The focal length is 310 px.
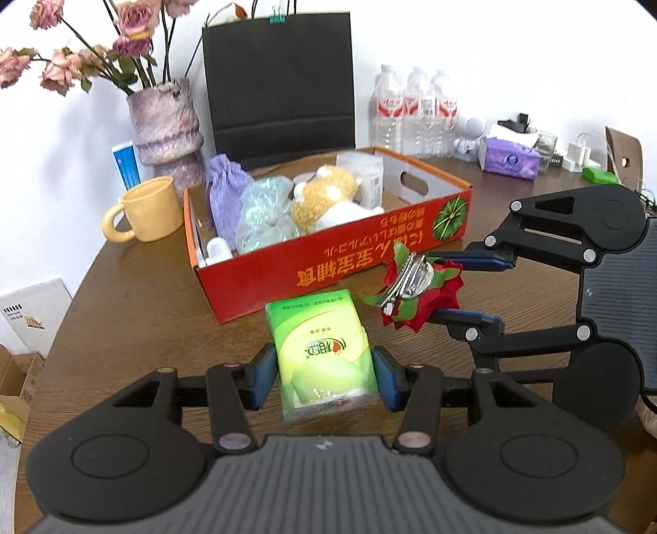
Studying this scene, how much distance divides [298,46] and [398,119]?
0.28 metres

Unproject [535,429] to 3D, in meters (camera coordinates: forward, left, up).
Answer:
(0.053, -0.050, -0.036)

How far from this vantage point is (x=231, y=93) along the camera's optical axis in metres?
0.44

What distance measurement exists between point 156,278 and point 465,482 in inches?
15.64

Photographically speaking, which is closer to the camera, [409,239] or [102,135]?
[409,239]

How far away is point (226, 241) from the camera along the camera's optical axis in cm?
36.5

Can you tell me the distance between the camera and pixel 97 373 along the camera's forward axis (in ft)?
0.78

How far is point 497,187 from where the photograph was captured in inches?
20.95

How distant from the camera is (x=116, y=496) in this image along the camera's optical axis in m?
0.03

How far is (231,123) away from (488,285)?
0.47 m

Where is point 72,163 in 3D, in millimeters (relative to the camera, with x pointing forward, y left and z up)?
(504, 601, 268)

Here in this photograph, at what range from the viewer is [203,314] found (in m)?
0.30

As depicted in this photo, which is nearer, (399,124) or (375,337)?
(375,337)

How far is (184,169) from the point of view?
513mm

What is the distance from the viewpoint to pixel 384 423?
19.6 cm

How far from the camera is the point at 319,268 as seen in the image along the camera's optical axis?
0.30 metres

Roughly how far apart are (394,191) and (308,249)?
10.87 inches

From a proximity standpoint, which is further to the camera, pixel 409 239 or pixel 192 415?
pixel 409 239

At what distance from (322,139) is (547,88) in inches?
30.47

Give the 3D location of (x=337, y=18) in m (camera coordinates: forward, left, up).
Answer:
(0.379, -0.020, 0.432)

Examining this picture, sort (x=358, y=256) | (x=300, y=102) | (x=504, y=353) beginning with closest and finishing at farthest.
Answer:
(x=504, y=353) → (x=358, y=256) → (x=300, y=102)

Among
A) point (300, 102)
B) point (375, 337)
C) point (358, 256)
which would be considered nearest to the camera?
point (375, 337)

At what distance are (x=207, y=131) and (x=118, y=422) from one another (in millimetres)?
638
